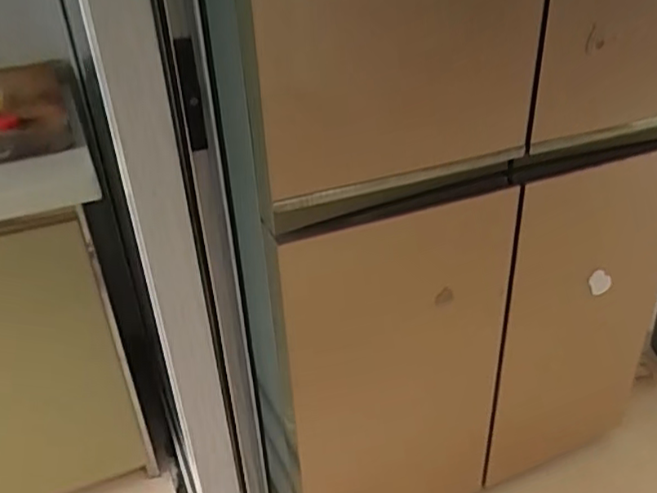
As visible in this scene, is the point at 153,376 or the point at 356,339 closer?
the point at 356,339

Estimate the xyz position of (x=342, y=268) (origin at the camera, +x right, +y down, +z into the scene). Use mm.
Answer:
(22, 34, 1001)

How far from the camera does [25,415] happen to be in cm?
143.1

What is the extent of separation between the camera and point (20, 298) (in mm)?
1357

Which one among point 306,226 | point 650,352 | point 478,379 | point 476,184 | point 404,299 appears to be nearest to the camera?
point 306,226

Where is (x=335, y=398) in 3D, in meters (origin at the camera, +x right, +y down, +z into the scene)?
(0.014, 0.310, 1.291)

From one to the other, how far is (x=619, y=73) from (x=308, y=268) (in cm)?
58.9

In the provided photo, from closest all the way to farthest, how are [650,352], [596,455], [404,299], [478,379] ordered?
[404,299], [478,379], [596,455], [650,352]

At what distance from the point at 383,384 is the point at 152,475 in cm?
65.3

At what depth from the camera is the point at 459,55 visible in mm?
760

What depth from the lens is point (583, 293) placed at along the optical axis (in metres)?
1.193

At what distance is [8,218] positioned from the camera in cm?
103.8

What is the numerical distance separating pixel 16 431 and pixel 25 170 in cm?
66.7

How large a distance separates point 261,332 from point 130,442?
21.20 inches

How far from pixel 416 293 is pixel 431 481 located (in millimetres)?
530

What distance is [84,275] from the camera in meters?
1.325

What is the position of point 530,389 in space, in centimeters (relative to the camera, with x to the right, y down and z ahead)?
(42.9, 30.4, 131.7)

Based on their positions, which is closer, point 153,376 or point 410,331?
point 410,331

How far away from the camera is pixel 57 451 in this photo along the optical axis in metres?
1.471

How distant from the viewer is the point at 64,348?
1427mm

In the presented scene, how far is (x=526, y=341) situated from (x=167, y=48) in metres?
0.949

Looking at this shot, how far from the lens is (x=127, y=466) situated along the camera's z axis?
1.529 m

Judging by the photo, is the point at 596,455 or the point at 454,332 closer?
the point at 454,332
